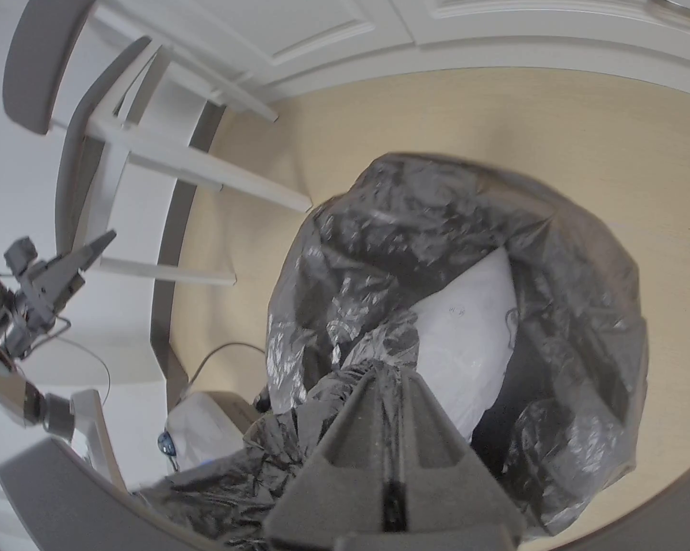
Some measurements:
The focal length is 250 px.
I'm trying to figure out if point 451,55 or point 361,101 is closer to the camera. Which? Tell me briefly.

Closer: point 451,55

I'm trying to figure out if point 241,61 or point 484,120 is closer to the camera. Which? Tell me briefly.

Closer: point 484,120

I'm trying to figure out if point 303,157 or point 533,80 is closer to the camera. Which? Tell me briefly.

Closer: point 533,80

Tell me the distance between the camera and point 272,223. In cm, please. Tell me briefly.

Maybe 60.8 centimetres.

How far apart, point to point, are point 272,223 and point 451,55? In cm, please. Tell me briefly.

approx 53.4 centimetres

